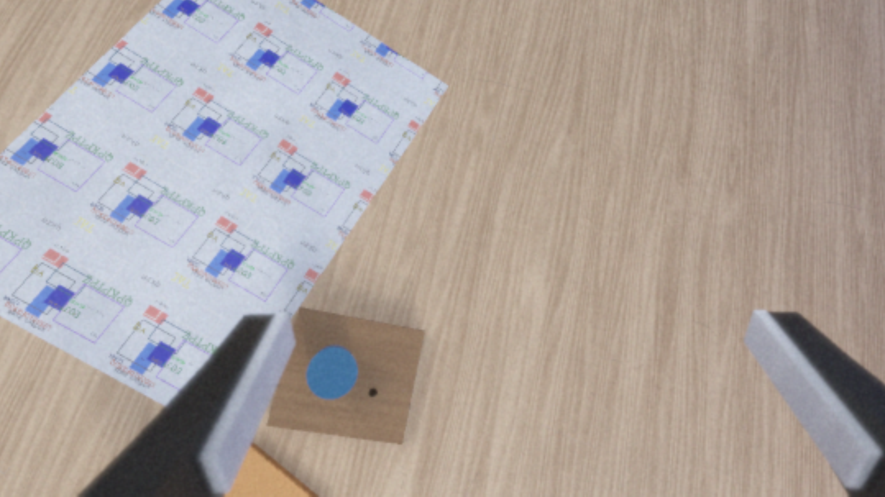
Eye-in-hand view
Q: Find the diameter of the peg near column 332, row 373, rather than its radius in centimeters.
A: Approximately 2.7cm.
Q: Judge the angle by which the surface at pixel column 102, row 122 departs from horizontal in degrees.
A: Approximately 0 deg.
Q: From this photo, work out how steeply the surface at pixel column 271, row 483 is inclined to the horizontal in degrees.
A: Approximately 0 deg.
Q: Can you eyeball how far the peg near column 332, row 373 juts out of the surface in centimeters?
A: Approximately 5.0cm.
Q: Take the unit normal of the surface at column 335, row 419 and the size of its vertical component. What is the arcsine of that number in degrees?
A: Approximately 90 deg.
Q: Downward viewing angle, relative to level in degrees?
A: Approximately 75 deg.
